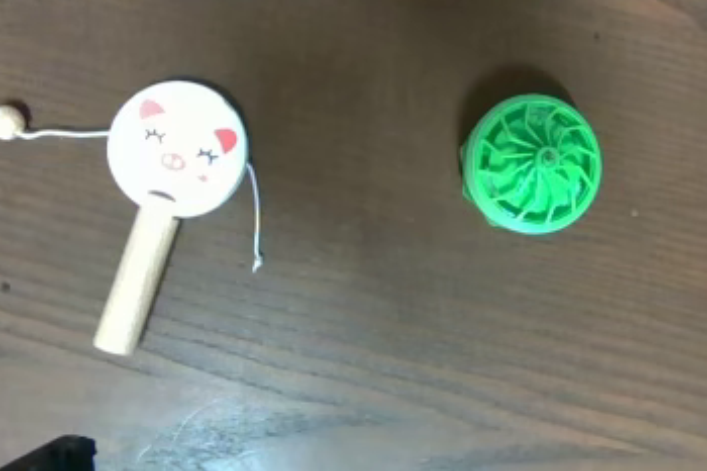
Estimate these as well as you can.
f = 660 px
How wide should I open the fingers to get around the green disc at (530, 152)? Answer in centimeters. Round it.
My estimate is 5 cm.
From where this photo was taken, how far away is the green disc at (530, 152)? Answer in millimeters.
Estimated at 239 mm.
